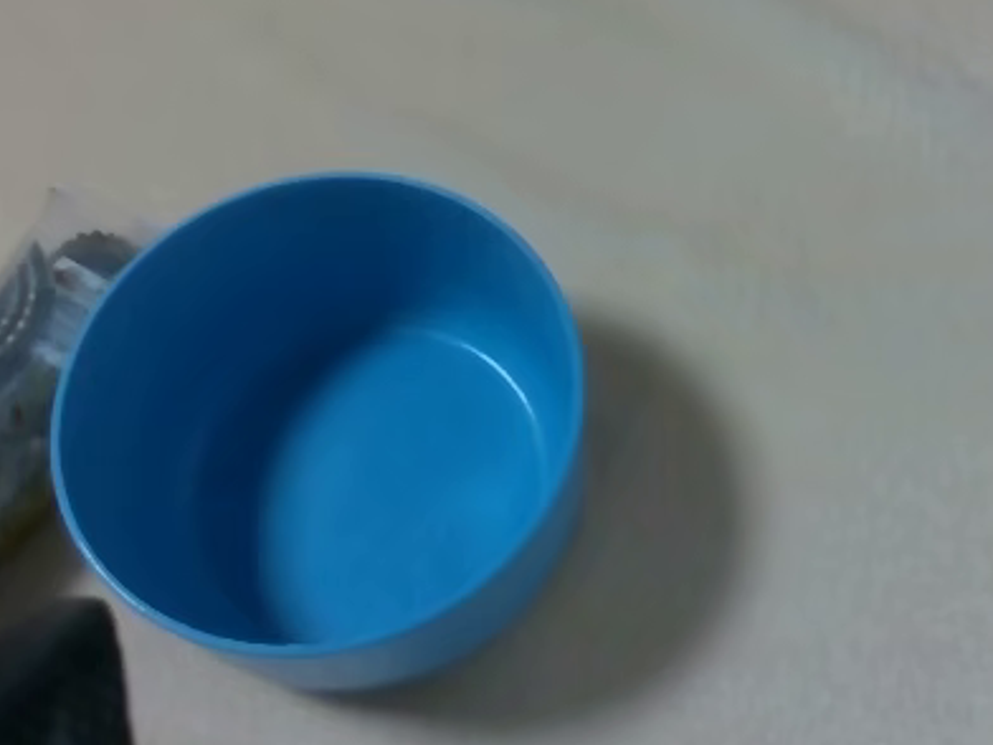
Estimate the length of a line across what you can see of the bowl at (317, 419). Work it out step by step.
True span: about 11.5 cm
Edge pixels: (316, 176), (316, 687)
Apparent span = 687 - 176 = 511 px
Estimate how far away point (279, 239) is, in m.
0.370
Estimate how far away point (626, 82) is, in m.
0.441
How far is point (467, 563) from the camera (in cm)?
37.2
